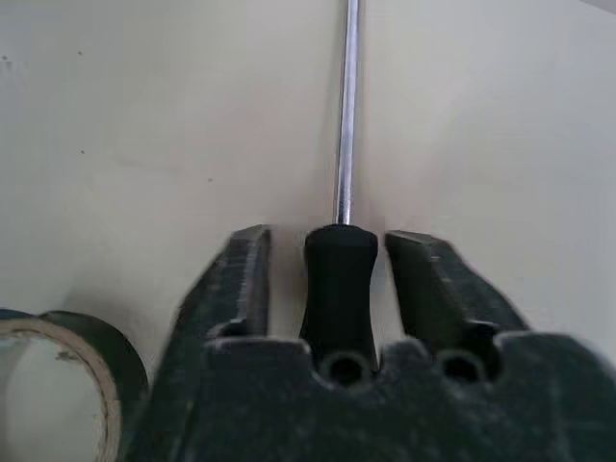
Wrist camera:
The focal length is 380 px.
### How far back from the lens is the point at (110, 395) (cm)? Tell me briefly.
The point at (110, 395) appears at a camera distance of 8.7 cm.

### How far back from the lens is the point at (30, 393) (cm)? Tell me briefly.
The point at (30, 393) appears at a camera distance of 9.4 cm.

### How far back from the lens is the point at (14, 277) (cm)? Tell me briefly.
The point at (14, 277) appears at a camera distance of 10.3 cm.

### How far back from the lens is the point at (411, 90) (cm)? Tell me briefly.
The point at (411, 90) appears at a camera distance of 12.2 cm.

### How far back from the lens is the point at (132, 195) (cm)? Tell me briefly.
The point at (132, 195) appears at a camera distance of 11.1 cm.

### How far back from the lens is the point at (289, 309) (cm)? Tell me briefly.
The point at (289, 309) appears at a camera distance of 10.5 cm.

